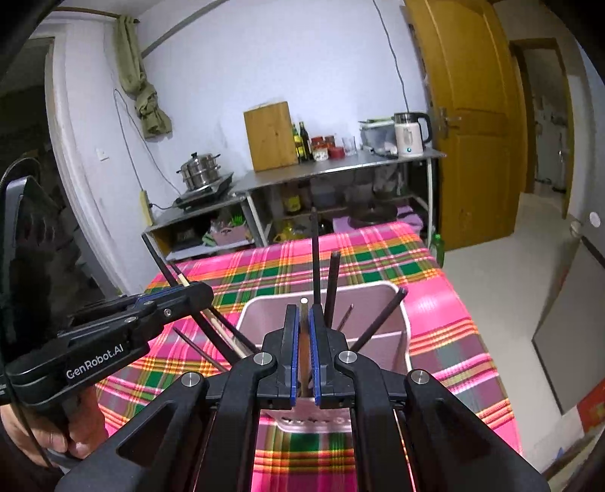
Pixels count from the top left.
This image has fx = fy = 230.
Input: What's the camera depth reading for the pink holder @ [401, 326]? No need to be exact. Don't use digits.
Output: eighteen centimetres
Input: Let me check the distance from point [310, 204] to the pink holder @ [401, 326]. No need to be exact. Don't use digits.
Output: one hundred forty-five centimetres
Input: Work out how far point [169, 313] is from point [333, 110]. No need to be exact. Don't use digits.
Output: one hundred sixty centimetres
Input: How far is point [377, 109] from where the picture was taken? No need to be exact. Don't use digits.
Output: one hundred thirty centimetres
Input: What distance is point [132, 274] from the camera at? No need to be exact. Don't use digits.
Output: one hundred sixteen centimetres
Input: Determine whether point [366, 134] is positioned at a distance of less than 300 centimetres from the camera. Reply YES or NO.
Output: YES
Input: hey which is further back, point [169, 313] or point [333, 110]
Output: point [333, 110]
